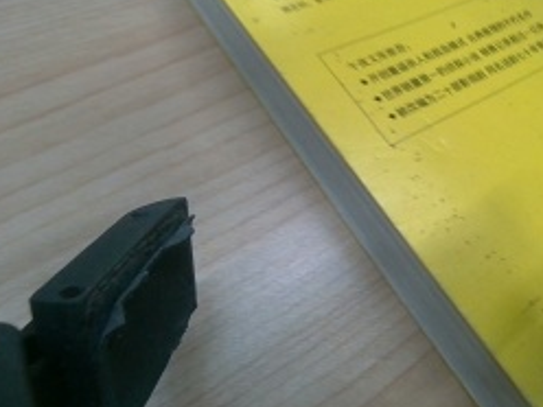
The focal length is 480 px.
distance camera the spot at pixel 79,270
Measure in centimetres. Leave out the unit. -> 7.2
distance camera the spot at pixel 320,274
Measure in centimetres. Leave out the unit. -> 12.8
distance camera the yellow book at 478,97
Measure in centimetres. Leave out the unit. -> 13.1
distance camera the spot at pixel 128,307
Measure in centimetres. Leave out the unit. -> 7.2
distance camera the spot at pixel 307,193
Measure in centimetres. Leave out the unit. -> 13.8
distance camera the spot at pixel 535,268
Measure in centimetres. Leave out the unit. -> 10.3
